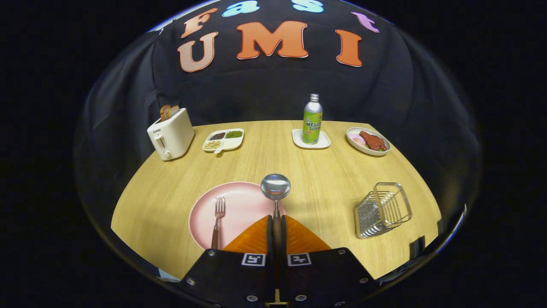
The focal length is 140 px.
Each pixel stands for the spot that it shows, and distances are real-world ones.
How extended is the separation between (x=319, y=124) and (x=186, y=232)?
51.0 cm

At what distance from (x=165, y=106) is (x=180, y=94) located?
0.383 metres

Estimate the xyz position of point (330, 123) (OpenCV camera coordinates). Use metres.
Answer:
(0.274, -0.215, 0.659)

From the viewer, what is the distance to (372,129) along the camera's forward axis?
1.972ft

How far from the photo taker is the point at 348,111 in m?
0.704

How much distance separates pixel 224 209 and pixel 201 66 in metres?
0.846

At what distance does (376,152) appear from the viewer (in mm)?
404

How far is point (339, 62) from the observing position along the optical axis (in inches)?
19.88

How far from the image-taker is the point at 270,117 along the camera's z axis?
0.768 m

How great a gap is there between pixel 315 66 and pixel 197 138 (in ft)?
2.368

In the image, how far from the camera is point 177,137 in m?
0.419

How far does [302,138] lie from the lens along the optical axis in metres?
0.502

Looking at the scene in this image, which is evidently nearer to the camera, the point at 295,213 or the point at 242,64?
the point at 295,213

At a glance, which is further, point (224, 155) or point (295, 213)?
point (224, 155)

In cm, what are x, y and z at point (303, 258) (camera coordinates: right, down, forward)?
(1.5, 6.7, 6.2)

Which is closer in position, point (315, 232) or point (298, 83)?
point (315, 232)

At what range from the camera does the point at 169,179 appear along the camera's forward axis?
0.355 meters
